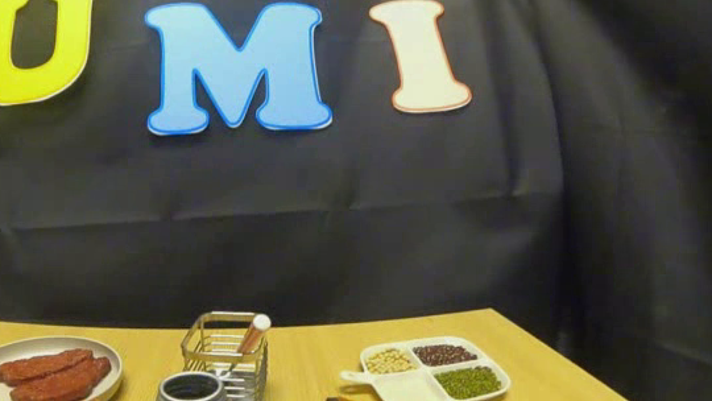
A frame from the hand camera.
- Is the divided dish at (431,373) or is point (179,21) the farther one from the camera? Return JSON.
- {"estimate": "point (179,21)"}
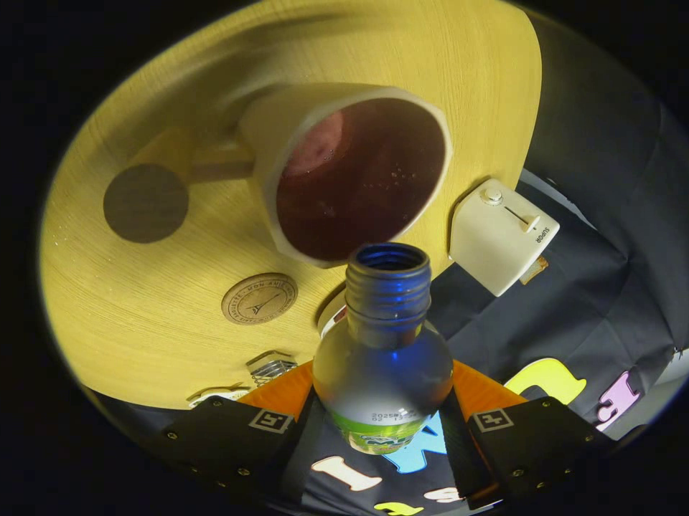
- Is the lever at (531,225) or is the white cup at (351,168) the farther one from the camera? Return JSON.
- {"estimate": "lever"}
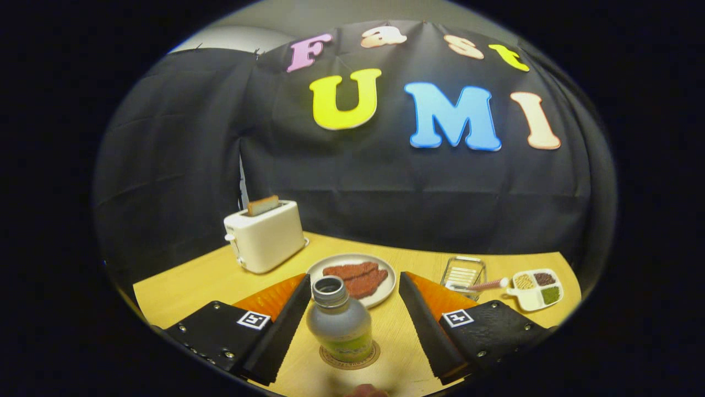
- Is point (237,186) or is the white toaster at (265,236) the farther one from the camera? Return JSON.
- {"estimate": "point (237,186)"}
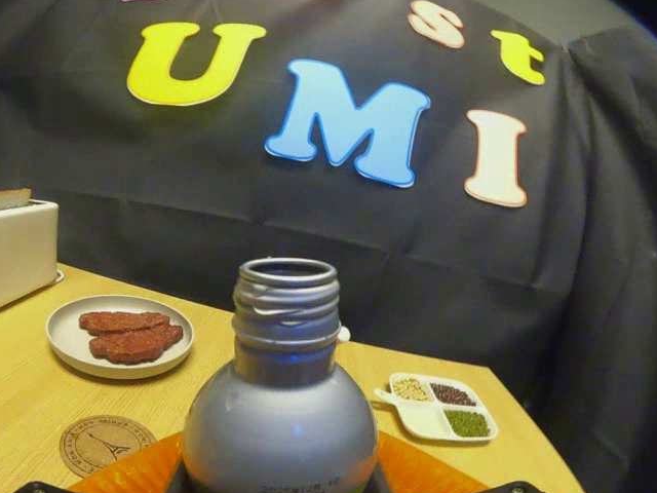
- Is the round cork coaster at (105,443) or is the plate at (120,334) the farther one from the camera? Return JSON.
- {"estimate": "plate"}
